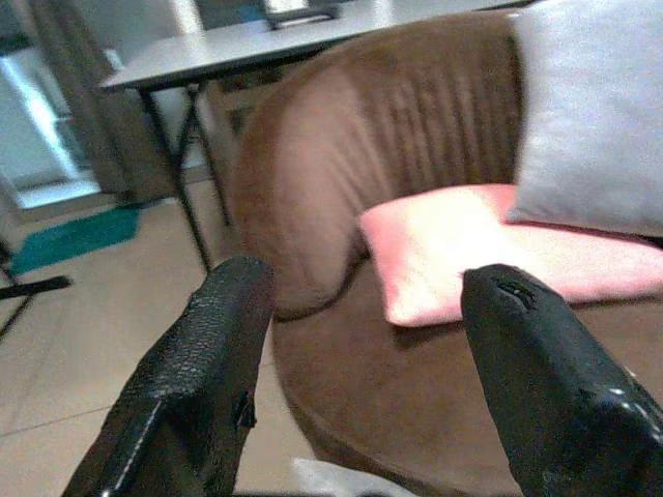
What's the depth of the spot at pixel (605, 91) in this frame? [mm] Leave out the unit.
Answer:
569
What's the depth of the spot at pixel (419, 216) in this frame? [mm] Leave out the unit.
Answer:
642
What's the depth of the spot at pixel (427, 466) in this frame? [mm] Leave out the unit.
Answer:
494
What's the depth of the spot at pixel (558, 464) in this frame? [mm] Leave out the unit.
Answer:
66
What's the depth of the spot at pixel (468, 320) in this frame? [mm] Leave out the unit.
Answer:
101
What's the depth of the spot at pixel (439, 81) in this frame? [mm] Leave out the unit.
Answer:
786
